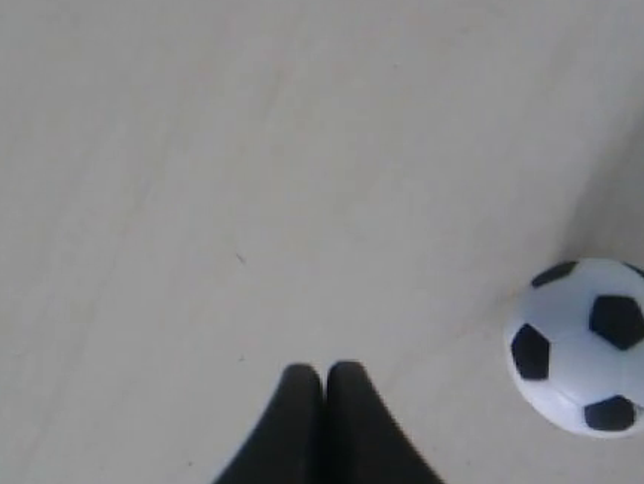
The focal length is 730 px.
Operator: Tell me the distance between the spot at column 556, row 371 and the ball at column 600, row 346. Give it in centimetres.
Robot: 0.9
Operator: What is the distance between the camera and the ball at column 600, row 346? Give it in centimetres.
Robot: 13.4
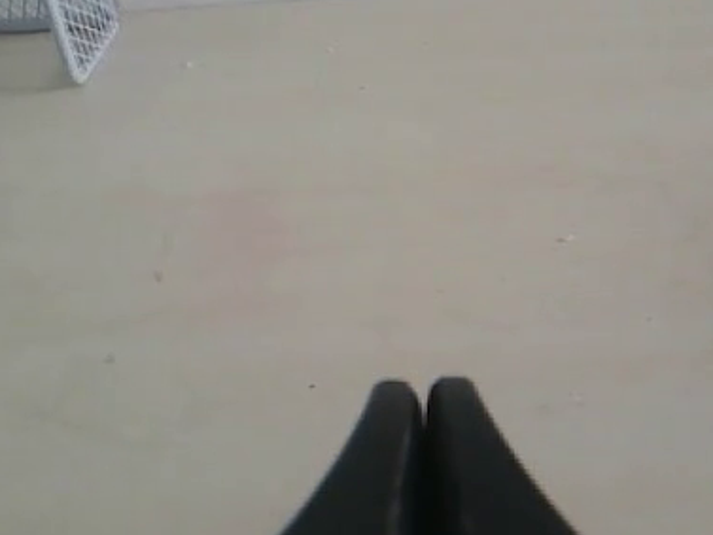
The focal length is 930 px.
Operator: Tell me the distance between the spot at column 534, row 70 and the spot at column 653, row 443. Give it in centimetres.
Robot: 28.1
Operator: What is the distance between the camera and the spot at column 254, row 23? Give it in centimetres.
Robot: 64.0
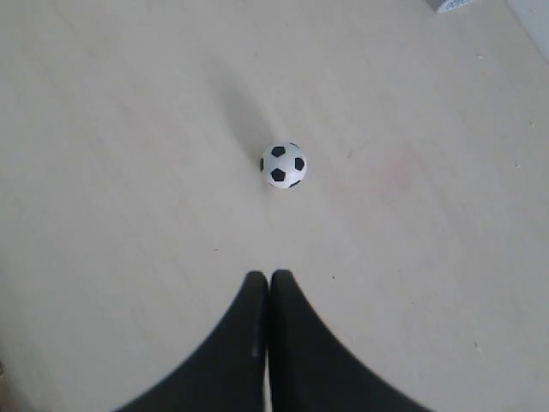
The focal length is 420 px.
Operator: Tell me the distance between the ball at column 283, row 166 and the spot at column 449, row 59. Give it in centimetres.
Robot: 25.1
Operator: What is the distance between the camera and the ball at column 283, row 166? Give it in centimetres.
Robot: 30.5
